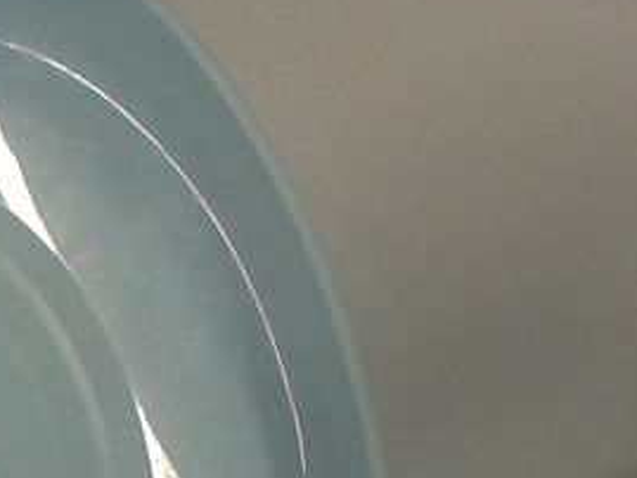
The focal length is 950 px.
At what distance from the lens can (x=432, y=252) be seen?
0.882 feet

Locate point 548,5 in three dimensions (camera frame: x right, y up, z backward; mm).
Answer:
(67, 68, -287)

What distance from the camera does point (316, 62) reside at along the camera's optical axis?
1.029ft

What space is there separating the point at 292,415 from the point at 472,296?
0.16 m

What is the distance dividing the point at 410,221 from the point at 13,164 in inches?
6.45

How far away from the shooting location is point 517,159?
271mm

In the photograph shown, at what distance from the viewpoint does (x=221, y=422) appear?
108mm

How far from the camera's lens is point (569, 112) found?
10.65 inches

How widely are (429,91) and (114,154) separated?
0.18 m

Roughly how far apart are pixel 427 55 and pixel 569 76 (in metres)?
0.04

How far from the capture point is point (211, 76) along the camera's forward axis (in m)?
0.10

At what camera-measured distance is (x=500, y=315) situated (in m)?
0.25

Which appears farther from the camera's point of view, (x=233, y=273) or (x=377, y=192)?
(x=377, y=192)

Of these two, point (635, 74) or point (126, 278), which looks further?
point (635, 74)

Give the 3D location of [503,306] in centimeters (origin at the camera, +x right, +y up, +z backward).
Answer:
(4.9, -1.9, -25.4)

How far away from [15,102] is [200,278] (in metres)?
0.04

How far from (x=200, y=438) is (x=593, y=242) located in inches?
6.57

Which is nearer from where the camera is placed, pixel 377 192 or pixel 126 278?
pixel 126 278

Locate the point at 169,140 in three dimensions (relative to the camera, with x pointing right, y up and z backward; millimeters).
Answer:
(-19, 12, -118)

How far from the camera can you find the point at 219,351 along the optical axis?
11.1cm

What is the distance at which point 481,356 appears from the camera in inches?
9.87
